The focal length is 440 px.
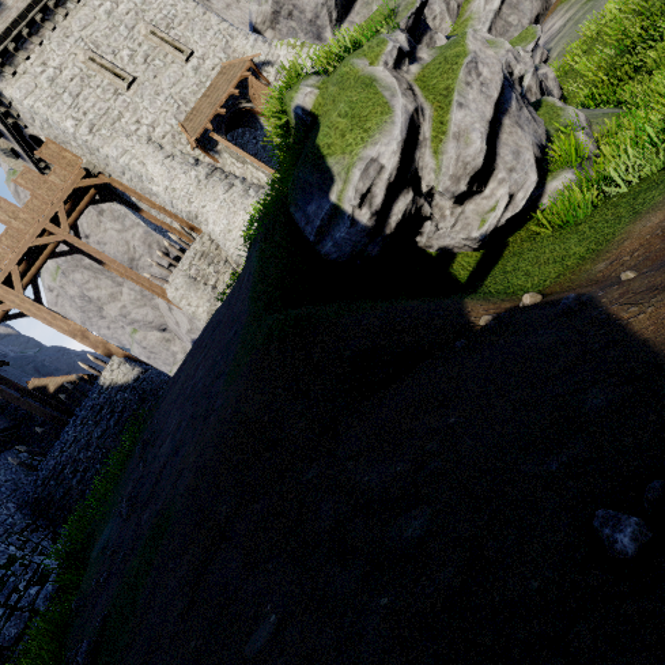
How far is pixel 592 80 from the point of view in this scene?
52.2 ft

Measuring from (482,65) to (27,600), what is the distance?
17293mm

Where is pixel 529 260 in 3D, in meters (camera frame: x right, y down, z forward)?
(3.53, -1.35, 8.07)

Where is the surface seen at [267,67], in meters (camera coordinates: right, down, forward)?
(-3.49, -14.14, 21.73)

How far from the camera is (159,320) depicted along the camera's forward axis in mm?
59577

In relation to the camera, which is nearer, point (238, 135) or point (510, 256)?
point (510, 256)

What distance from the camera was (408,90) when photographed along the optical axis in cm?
816

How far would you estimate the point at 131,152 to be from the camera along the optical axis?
19.5 metres

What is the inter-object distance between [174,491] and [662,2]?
20.3m

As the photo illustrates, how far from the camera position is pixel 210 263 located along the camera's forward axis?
22655 mm

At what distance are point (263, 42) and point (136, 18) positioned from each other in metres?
6.46

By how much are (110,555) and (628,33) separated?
21.2 meters

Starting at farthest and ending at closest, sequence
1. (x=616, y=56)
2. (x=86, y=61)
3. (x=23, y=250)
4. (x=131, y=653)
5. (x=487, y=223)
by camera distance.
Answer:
(x=23, y=250), (x=86, y=61), (x=616, y=56), (x=487, y=223), (x=131, y=653)

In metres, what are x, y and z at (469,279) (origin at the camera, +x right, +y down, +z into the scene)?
(2.68, -1.10, 8.79)

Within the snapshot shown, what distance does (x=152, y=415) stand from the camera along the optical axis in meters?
16.9

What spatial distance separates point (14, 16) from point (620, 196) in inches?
994

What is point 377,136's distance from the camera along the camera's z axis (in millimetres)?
7537

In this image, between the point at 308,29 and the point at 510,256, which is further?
the point at 308,29

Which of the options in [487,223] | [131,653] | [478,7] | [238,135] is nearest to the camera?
[131,653]

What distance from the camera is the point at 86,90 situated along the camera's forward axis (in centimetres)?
1912

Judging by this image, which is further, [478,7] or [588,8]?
[478,7]

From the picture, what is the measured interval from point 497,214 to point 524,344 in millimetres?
4248

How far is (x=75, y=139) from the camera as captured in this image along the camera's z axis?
19.5m
